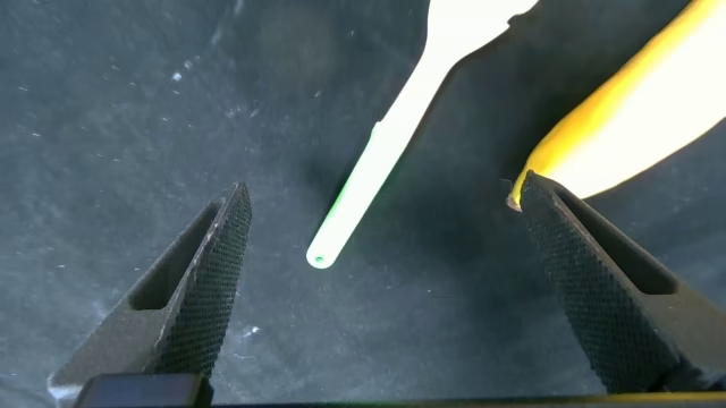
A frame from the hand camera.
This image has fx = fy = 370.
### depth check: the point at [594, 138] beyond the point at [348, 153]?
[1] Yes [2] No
2

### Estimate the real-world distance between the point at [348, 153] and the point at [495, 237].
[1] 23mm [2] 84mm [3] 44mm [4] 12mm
2

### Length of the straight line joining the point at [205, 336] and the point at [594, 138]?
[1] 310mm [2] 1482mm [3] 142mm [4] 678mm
3

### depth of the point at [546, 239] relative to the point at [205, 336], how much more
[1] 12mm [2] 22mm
2

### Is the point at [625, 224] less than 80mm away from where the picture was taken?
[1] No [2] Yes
1

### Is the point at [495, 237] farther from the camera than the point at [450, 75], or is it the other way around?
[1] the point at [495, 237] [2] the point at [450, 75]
1

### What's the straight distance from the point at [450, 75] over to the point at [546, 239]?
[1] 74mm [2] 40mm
1

